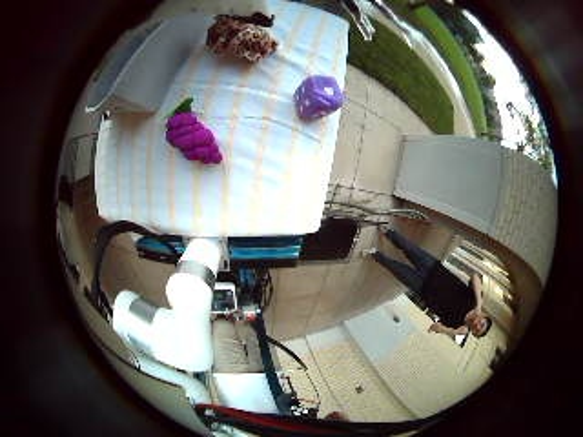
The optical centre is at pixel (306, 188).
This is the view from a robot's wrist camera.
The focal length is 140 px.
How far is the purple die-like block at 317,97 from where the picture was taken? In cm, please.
19.7

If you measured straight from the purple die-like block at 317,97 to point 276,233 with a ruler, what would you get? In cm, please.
29.8

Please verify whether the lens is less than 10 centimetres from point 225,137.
no

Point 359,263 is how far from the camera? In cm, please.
167.8

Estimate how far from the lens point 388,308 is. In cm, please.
252.7

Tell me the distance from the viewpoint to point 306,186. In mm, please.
315

